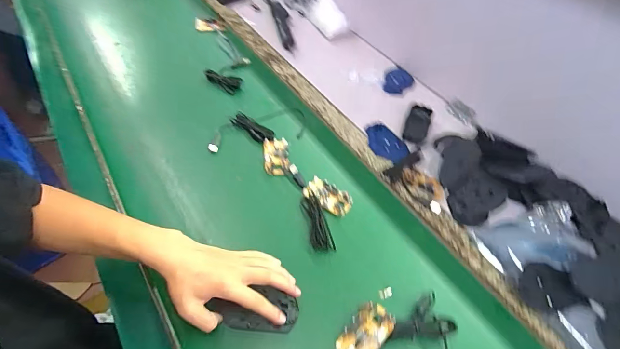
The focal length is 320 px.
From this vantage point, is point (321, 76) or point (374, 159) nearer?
point (374, 159)

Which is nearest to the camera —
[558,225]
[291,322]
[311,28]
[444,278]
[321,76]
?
[291,322]

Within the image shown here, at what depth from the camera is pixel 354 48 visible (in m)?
0.857

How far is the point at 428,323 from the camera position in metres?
0.437

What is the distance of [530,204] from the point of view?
22.49 inches

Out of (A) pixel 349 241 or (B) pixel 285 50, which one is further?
(B) pixel 285 50

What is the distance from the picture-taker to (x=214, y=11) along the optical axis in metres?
0.960

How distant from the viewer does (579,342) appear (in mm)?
431

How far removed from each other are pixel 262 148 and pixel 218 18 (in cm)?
53.3

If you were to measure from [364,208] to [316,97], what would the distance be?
1.002ft

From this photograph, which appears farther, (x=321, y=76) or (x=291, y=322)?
(x=321, y=76)

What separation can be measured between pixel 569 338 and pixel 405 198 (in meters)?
0.288

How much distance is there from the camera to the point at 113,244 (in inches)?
15.78

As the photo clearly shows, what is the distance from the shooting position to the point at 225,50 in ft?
2.758

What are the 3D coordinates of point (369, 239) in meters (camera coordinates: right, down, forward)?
(0.095, 0.105, 0.521)

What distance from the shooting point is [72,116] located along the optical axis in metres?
0.669

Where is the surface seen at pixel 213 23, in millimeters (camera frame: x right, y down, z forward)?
(-273, -426, 912)

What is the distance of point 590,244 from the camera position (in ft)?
1.622

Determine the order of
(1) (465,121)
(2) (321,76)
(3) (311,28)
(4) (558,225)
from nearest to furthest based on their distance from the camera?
(4) (558,225)
(1) (465,121)
(2) (321,76)
(3) (311,28)

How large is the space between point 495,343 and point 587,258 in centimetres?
19.9

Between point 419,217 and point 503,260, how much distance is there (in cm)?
13.8

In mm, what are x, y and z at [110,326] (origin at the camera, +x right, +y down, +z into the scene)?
(-351, 267, 568)

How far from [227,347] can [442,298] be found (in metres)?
0.301
